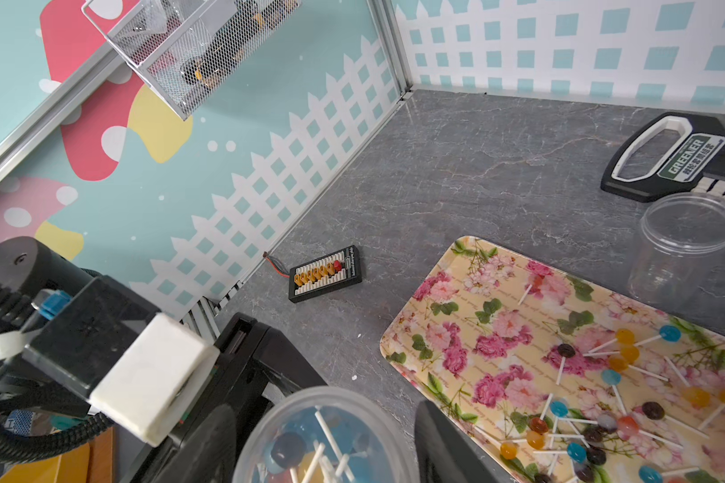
**Question:** How much distance separates the camera from the flowered tray at [471, 345]? Report lengths in cm. Roughly is fine.
**Answer:** ~38cm

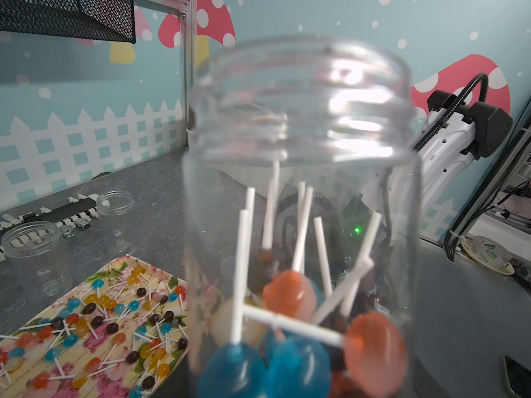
**Question:** How much distance separates the camera from the jar at [38, 241]? Report lengths in cm. Roughly is fine.
**Answer:** ~31cm

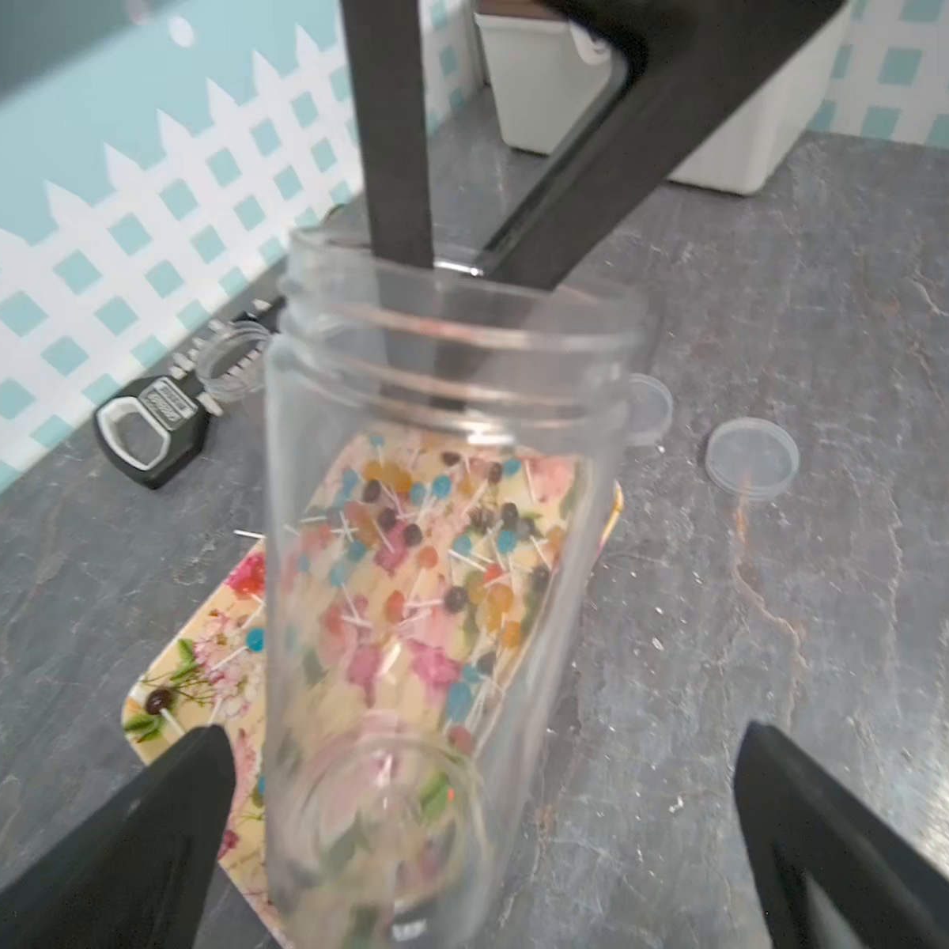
**Question:** How much distance separates the camera from the flowered tray at [214, 690]? Report lengths in cm. Roughly is fine.
**Answer:** ~34cm

